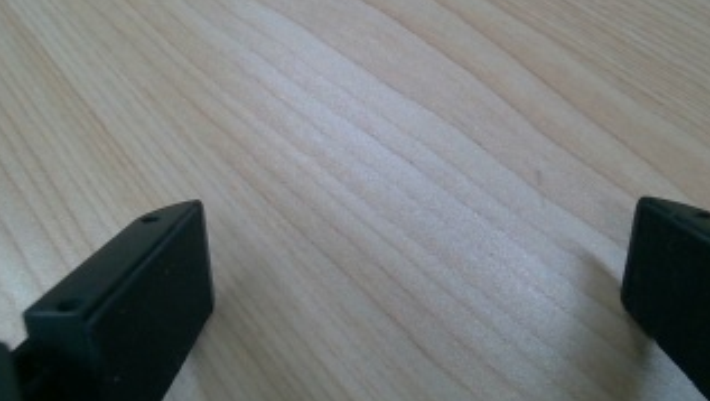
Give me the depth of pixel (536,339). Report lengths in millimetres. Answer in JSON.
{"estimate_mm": 97}
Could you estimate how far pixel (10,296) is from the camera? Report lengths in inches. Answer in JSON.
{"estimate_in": 4}
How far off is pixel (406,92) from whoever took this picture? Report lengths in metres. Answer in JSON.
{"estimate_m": 0.13}
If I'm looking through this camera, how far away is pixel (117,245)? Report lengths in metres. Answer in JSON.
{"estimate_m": 0.07}
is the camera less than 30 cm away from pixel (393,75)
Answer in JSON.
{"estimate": true}
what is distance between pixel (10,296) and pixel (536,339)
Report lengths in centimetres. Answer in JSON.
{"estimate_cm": 11}
